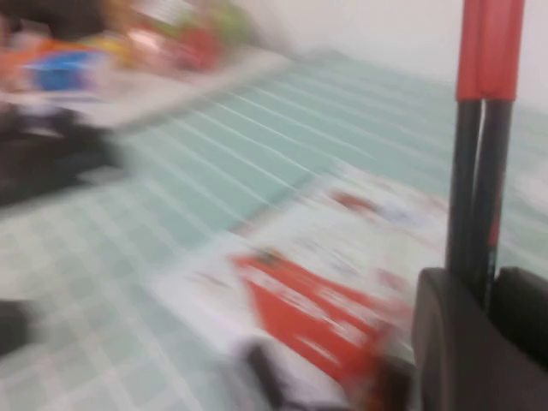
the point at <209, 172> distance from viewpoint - 67.5 cm
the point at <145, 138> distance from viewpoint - 79.3 cm
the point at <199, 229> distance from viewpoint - 56.2 cm
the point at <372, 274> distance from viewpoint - 47.6 cm
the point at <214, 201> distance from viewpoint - 60.9 cm
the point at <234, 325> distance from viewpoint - 43.0 cm
